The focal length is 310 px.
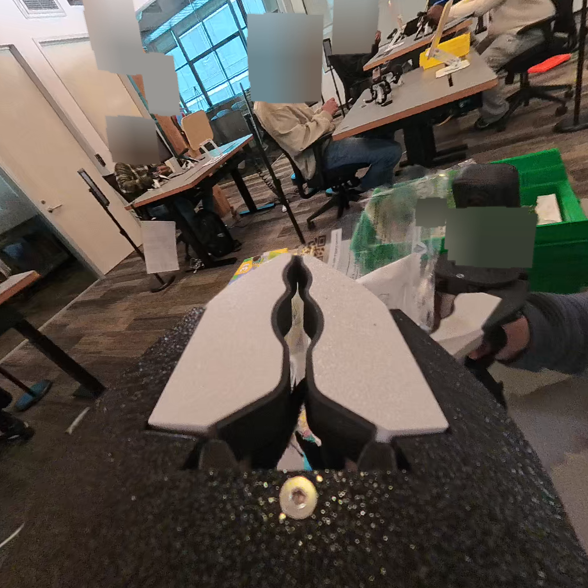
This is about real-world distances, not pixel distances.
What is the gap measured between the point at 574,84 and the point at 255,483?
3.80 meters

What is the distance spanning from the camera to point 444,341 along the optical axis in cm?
21.7

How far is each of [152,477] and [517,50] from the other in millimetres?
3308

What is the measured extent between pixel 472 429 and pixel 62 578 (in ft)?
0.23

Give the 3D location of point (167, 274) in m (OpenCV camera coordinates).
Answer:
(-1.255, -0.210, 3.103)

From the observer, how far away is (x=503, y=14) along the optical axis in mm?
2149

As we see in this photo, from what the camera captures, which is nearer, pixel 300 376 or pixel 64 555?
pixel 64 555

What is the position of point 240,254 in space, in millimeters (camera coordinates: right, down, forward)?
(-479, -369, 2774)

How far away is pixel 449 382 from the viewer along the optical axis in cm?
7.4

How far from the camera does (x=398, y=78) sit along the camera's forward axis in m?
1.96

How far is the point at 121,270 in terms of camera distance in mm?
3765

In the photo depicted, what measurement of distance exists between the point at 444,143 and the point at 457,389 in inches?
134.63

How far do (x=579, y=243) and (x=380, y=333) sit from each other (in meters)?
0.40

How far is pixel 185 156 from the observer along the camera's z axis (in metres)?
2.77

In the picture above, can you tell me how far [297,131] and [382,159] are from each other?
0.55 m

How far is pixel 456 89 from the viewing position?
138.8 centimetres

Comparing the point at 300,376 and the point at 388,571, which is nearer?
the point at 388,571

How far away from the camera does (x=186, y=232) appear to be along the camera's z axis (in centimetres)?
258.5

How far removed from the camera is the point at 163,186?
2570 millimetres

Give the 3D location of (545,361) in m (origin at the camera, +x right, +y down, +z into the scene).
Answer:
(0.223, 0.058, 0.282)
